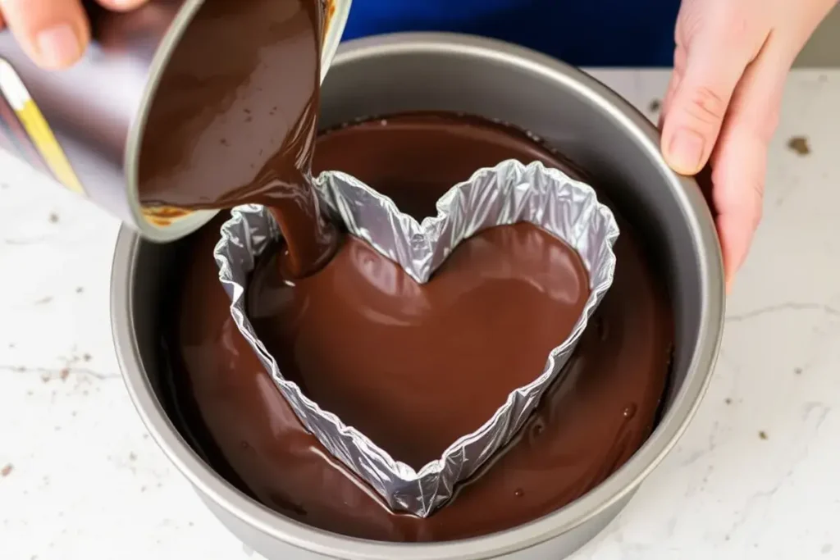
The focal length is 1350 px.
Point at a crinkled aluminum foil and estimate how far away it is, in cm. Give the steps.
Location: (422, 261)
Endpoints: (305, 422), (563, 174)
Span in the image = sqrt((563 - 305)^2 + (422 - 174)^2) = 358 px
Real span ≈ 14.0 cm
Depth = focal length * real span / span in the image = 1350 * 14.0 / 358 = 52.8 cm
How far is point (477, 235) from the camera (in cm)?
55.3
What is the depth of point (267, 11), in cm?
41.6
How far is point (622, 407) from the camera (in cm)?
51.9
